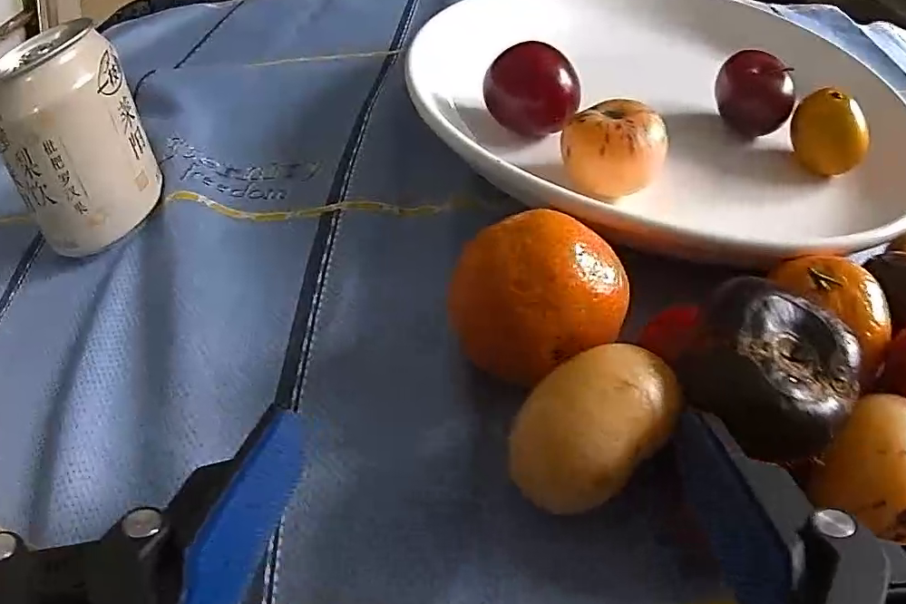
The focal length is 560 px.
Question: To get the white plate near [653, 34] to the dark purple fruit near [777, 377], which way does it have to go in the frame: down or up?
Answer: down

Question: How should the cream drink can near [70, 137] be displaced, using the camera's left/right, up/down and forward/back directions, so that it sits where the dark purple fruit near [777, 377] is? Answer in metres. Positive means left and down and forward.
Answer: (-0.216, 0.070, -0.057)

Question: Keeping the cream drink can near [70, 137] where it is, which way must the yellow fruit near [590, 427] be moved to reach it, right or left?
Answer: left

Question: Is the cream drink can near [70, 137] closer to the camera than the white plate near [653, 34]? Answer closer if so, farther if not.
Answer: closer

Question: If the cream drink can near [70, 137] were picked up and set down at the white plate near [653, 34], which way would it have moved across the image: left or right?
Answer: right

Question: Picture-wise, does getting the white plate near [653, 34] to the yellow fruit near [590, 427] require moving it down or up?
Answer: down

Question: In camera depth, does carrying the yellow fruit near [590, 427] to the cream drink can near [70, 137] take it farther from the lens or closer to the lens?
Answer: farther

